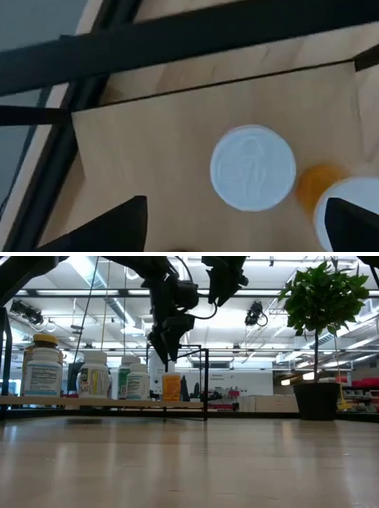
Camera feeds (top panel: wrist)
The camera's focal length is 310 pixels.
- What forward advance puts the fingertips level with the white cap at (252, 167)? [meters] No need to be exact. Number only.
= 0.03
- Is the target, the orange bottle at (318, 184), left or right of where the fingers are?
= right
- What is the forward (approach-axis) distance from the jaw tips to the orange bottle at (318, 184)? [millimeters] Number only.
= 63
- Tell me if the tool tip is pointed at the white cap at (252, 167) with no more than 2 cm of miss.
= yes
